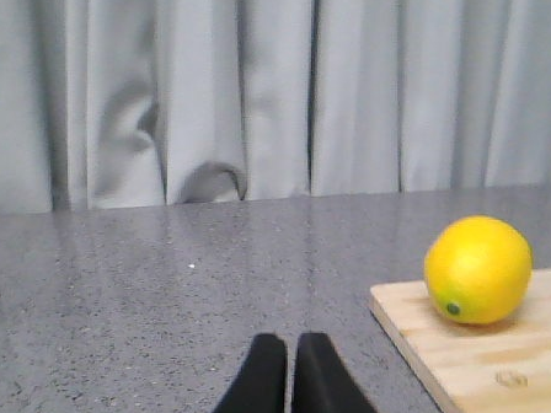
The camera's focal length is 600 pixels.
sensor-to-point [467, 98] distance (centimetres): 79.1
point-to-point distance point [53, 129]–point [448, 11] (centimetres): 48.9
point [448, 11] range from camera (centimetres): 72.7
